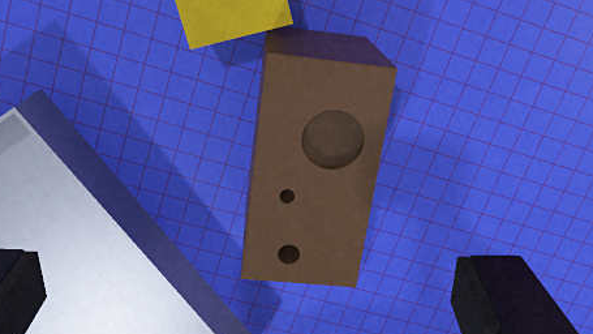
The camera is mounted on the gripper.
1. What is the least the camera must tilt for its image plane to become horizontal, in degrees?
24°
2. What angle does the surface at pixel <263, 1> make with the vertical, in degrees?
90°
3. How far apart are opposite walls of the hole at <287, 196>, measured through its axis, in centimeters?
0.6 centimetres
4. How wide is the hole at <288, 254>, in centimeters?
0.9 centimetres
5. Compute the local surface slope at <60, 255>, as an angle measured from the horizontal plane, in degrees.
0°
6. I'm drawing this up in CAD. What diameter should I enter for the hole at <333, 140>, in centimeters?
2.4 centimetres
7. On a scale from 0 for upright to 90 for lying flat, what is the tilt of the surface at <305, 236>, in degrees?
90°
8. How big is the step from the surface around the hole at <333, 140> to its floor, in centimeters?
0.4 centimetres
